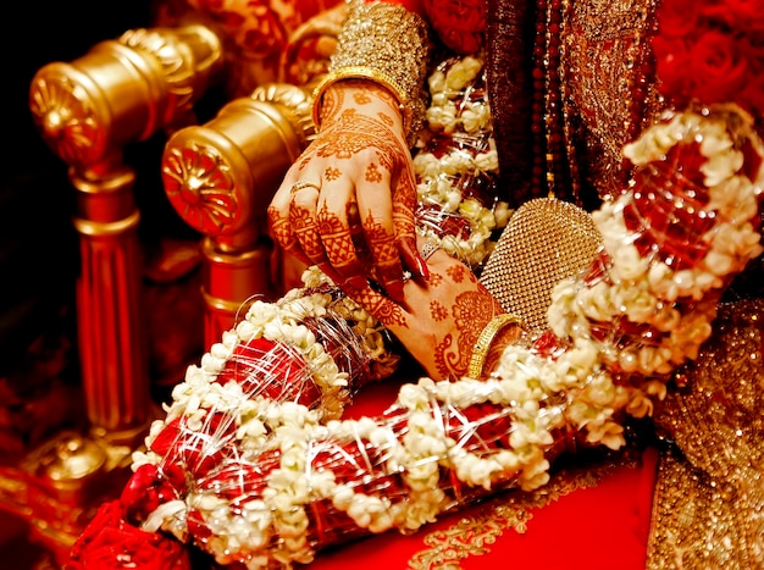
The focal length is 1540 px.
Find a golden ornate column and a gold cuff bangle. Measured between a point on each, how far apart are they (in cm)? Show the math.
Golden ornate column: at (110, 260), depth ≈ 138.9 cm
Gold cuff bangle: at (371, 77), depth ≈ 103.8 cm
Gap across the image ≈ 26.6 cm
Depth gap = 138.9 − 103.8 = 35.1 cm
Distance = √(gap across the image² + depth gap²) = √(26.6² + 35.1²) = 44.0 cm
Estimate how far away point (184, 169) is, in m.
1.244
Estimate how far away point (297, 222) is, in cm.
93.5
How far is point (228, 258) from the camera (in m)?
1.324
